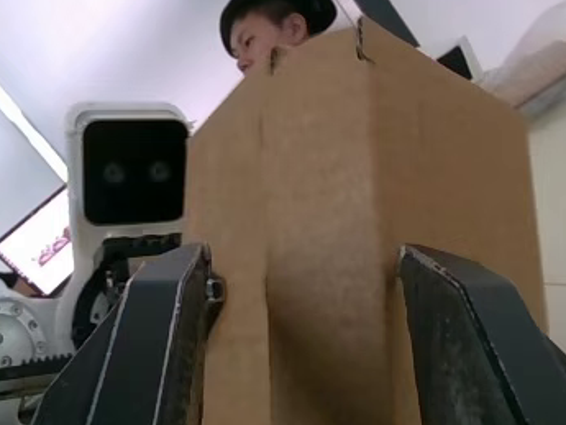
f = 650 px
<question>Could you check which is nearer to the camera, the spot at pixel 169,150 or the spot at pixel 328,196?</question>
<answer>the spot at pixel 328,196</answer>
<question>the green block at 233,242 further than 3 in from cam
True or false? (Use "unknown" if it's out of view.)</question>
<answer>unknown</answer>
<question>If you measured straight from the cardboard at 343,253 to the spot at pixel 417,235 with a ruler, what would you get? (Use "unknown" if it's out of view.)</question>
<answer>0.5 in</answer>
